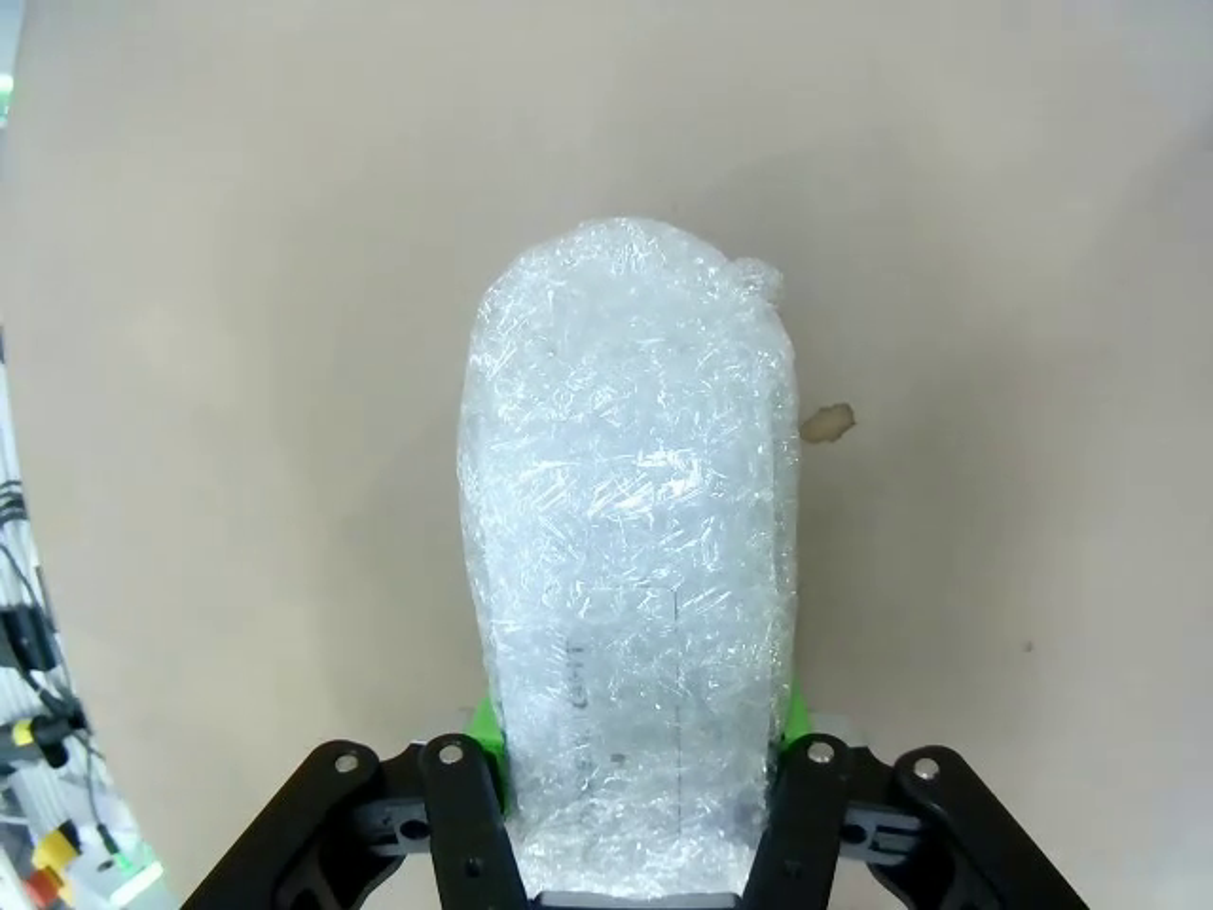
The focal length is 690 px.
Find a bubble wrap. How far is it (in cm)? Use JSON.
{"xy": [630, 444], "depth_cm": 9.7}
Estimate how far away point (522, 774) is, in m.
0.108
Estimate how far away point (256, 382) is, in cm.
21.4
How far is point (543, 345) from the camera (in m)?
0.098
